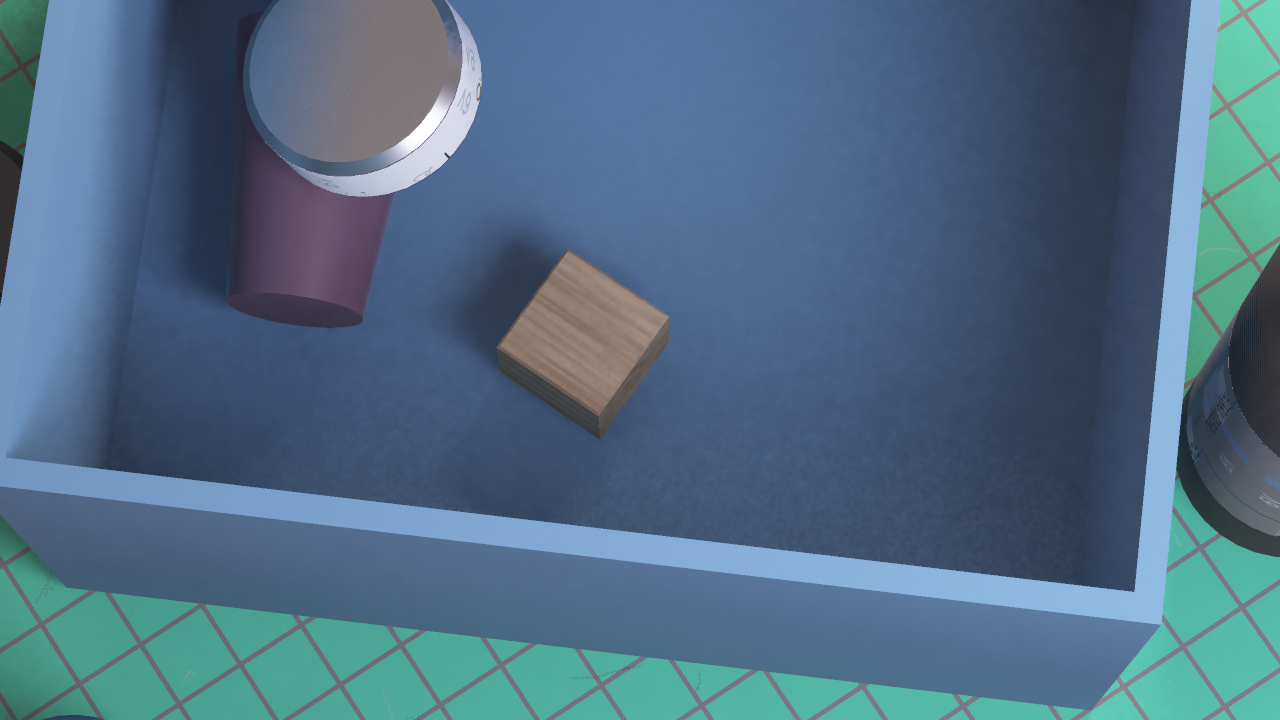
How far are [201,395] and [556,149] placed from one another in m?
0.171

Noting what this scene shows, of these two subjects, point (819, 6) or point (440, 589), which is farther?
point (819, 6)

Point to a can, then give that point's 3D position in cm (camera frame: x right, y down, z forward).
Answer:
(362, 89), at (-10.2, -10.0, 148.0)

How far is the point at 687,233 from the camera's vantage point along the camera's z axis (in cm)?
159.0

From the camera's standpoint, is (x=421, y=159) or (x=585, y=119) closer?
(x=421, y=159)

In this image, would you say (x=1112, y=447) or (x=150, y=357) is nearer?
(x=1112, y=447)

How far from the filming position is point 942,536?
1.563 m

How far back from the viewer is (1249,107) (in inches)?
63.11

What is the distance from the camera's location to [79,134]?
4.653 ft

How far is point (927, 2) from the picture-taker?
161.0cm

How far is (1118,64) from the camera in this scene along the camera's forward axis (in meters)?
1.604

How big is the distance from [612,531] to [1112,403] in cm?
24.9

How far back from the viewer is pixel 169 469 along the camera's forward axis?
1.570 m

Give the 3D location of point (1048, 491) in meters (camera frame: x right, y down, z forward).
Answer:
(0.159, 0.051, 1.567)

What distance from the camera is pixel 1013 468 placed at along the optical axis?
5.147ft

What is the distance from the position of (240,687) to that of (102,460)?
4.04 inches

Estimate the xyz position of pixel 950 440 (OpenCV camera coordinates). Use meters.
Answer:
(0.121, 0.031, 1.571)

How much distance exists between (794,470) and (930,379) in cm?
6.5
